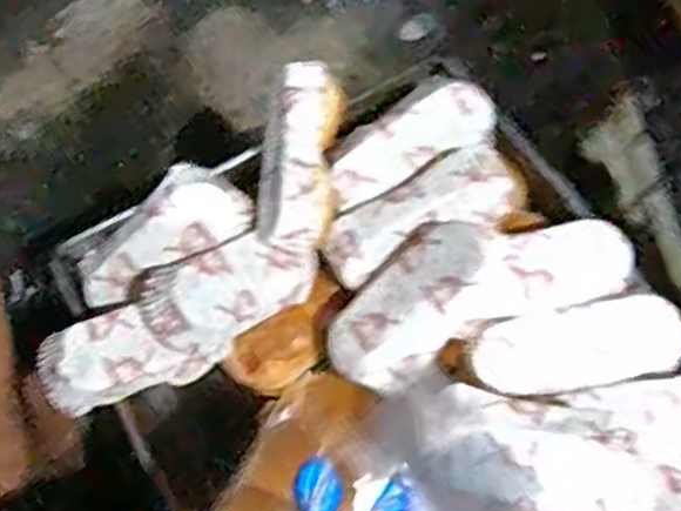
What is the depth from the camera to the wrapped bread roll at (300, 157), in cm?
61.2
